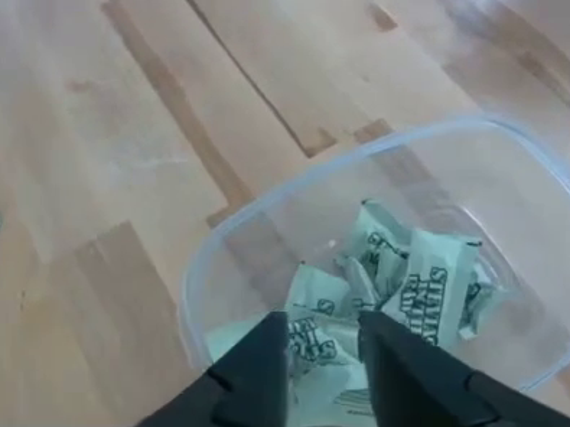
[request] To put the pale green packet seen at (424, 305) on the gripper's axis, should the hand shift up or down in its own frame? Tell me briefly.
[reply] Shift down.
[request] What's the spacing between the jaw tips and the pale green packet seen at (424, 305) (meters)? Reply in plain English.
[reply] Distance from the fingertips to the pale green packet seen at (424, 305): 0.074 metres.
